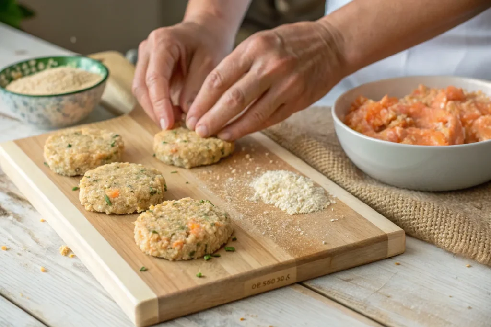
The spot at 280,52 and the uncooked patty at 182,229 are 8.2 in apart.
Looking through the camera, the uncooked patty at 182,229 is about 25.9 in away.
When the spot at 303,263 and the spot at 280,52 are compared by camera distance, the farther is the spot at 280,52.
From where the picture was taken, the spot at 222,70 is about 30.8 in away.
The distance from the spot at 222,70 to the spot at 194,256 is 8.0 in.
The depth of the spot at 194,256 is 25.6 in.
